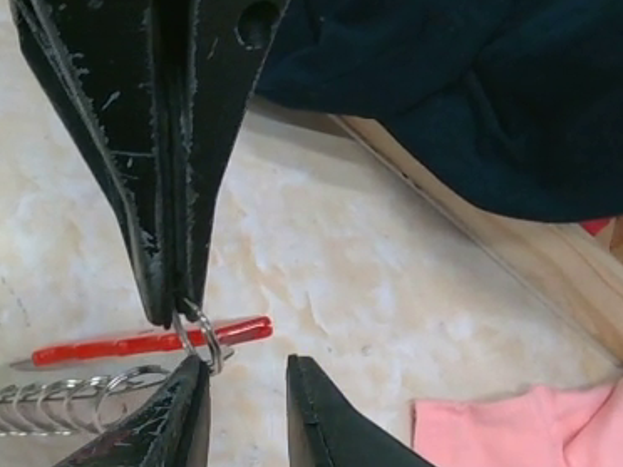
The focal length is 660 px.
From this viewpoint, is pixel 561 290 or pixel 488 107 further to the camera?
pixel 561 290

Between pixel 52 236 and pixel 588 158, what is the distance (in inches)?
10.58

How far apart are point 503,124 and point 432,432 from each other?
184mm

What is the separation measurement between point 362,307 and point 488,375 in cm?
9.1

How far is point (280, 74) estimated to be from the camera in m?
0.365

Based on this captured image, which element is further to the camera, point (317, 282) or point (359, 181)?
point (359, 181)

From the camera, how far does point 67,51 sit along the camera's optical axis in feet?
0.341

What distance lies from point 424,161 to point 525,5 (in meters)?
0.123

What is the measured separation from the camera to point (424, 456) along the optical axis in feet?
1.103

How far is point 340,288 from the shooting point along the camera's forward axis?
0.370 m

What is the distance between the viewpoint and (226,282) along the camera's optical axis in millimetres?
333

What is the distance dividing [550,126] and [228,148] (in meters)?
0.283

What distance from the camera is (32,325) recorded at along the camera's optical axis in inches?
10.64

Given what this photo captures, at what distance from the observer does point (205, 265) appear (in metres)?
0.150

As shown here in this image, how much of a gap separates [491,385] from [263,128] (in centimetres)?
20.6

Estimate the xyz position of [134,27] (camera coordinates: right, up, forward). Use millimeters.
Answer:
(-28, 32, 105)

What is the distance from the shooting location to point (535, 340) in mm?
432

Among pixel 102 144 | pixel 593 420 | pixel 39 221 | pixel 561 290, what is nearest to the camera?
pixel 102 144

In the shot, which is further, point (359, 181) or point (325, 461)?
point (359, 181)

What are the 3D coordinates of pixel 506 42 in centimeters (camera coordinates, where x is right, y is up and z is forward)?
(11.3, 11.1, 40.0)

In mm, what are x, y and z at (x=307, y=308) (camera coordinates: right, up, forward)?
(-3, -41, 350)

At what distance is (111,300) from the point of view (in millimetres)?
295

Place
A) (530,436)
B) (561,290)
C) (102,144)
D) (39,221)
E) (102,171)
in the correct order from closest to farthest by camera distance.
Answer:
(102,144) → (102,171) → (39,221) → (530,436) → (561,290)
